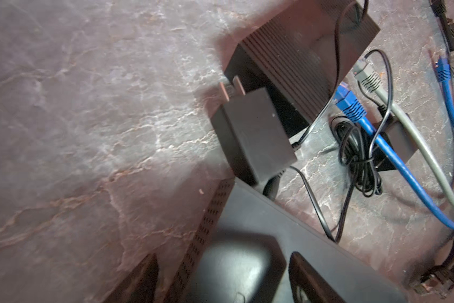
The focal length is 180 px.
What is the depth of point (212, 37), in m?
0.137
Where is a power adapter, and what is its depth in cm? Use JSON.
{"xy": [258, 150], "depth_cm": 10.2}
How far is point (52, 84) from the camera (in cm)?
9.6
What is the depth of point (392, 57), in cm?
23.6
